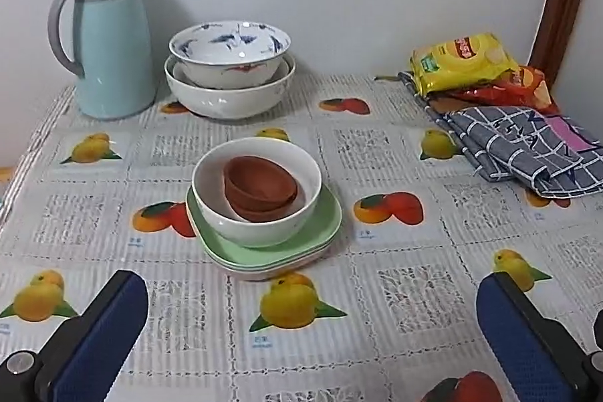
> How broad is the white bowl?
Roughly 12 cm
